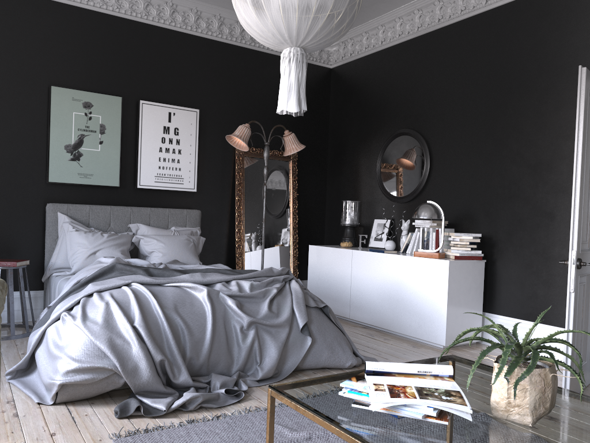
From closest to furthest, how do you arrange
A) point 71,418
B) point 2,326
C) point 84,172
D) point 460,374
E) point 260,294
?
point 460,374 < point 71,418 < point 260,294 < point 2,326 < point 84,172

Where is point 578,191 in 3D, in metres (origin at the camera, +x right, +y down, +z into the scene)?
(1.99, -0.28, 3.59)

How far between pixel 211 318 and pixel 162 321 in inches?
14.6

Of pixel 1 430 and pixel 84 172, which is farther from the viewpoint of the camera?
pixel 84 172

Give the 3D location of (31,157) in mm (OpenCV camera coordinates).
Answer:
(-2871, -805, 5564)

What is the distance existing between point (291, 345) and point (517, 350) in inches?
96.5

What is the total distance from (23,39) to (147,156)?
1.76 meters

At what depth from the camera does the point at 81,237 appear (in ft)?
17.5

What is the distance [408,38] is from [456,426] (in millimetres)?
5651

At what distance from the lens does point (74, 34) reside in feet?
18.9

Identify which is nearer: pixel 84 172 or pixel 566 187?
pixel 566 187

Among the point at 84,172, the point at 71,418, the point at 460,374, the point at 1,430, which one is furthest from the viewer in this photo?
the point at 84,172

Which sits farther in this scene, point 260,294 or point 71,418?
point 260,294

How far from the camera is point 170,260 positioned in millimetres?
5617

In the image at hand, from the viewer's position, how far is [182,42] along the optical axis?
644 centimetres

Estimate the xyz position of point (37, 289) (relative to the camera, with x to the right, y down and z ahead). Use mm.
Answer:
(-2851, 636, 5648)

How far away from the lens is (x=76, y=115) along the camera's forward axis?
5750mm

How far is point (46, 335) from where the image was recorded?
11.7 feet

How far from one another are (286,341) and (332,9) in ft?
7.98

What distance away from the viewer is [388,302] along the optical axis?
5.67 meters

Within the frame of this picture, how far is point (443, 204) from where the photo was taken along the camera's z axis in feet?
19.3

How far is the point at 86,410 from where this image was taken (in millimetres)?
3146

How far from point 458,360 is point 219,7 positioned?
565 cm
